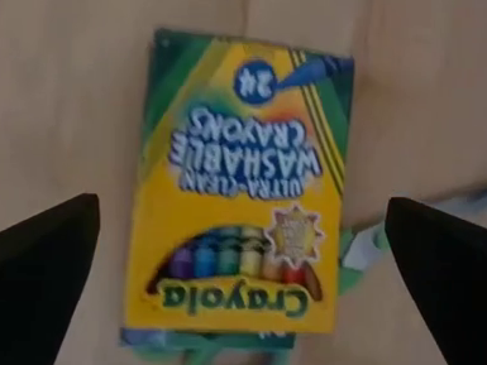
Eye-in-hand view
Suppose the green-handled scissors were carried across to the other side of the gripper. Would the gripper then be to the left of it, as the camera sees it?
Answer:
no
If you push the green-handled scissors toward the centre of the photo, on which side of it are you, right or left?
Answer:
right
